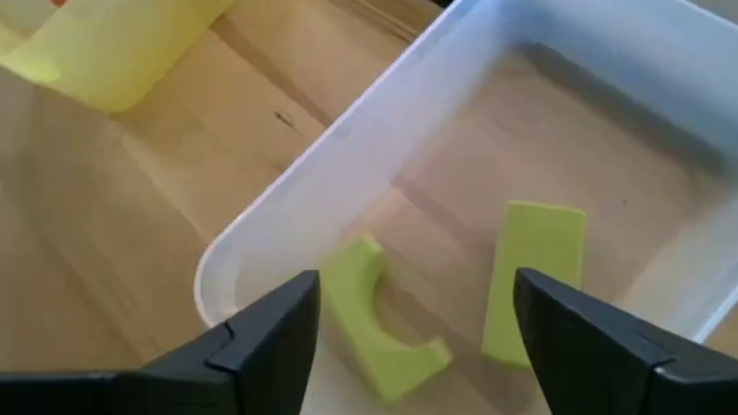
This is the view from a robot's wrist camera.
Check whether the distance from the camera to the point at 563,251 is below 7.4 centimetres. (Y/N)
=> N
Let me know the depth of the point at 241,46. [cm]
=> 26.0 centimetres
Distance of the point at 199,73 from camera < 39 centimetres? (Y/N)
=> Y
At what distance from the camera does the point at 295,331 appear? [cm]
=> 8.3 centimetres
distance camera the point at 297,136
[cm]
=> 23.1 centimetres
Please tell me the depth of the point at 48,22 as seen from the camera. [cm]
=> 19.9 centimetres
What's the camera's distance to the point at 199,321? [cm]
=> 20.7 centimetres
